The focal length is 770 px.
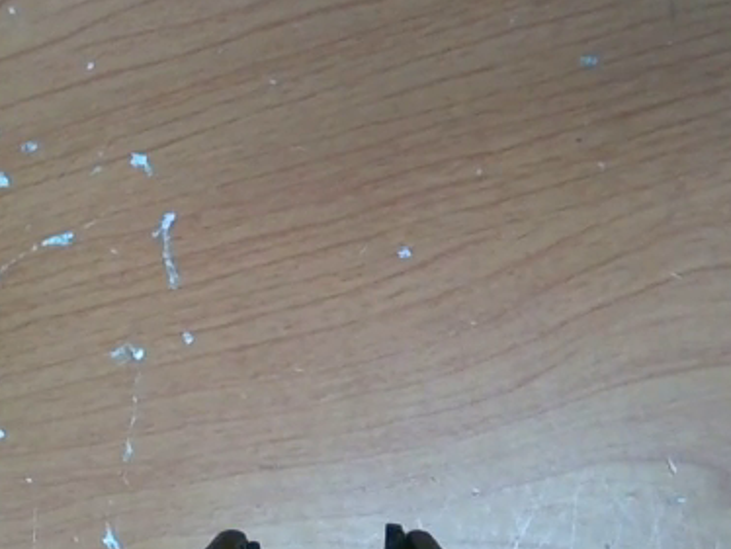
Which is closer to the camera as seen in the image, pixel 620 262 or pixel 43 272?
pixel 620 262

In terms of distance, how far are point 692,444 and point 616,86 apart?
0.083m

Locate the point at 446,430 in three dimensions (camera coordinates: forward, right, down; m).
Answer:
(0.193, 0.020, 0.039)

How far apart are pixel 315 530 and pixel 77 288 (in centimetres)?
9.5

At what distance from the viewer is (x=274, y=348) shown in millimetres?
201

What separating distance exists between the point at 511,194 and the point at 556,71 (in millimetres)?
29

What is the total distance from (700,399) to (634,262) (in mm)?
35

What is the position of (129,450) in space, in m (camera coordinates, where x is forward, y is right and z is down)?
(0.215, -0.068, 0.051)

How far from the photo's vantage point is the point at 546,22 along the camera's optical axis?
17.5 centimetres

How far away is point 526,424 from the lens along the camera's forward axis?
0.616ft

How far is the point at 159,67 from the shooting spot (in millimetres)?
197

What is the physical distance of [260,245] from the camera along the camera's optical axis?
19.8cm

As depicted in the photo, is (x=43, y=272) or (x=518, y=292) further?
(x=43, y=272)

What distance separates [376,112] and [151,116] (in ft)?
0.198

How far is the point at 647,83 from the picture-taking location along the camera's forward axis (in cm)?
17.2

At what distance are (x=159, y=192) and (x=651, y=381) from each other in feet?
0.432

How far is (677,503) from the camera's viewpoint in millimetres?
182

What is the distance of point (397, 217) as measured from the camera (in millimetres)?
189

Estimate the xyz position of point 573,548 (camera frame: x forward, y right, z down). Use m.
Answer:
(0.189, 0.051, 0.068)

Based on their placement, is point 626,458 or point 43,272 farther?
point 43,272

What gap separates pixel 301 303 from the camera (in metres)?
0.197
